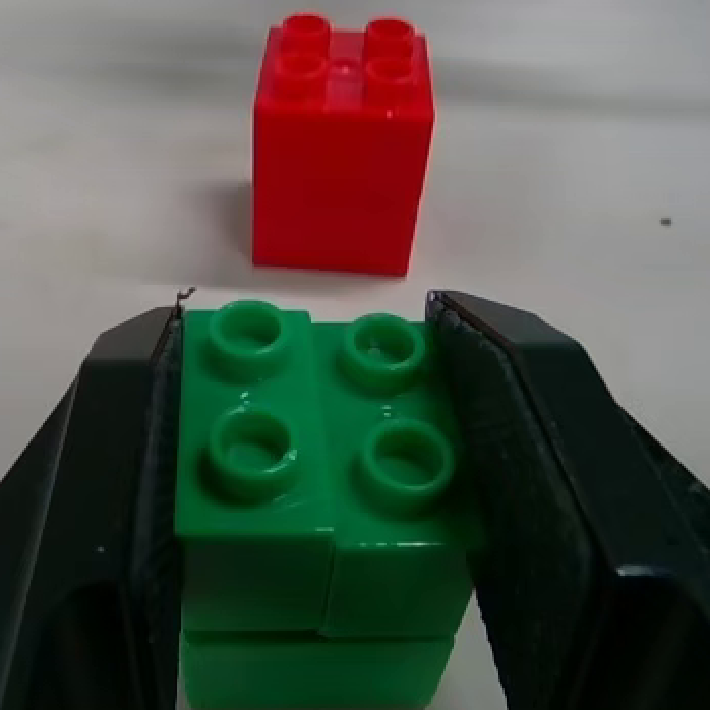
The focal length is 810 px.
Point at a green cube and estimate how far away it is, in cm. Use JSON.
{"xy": [324, 466], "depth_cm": 8.0}
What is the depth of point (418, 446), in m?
0.080
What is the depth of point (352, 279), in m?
0.154
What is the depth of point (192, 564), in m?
0.078
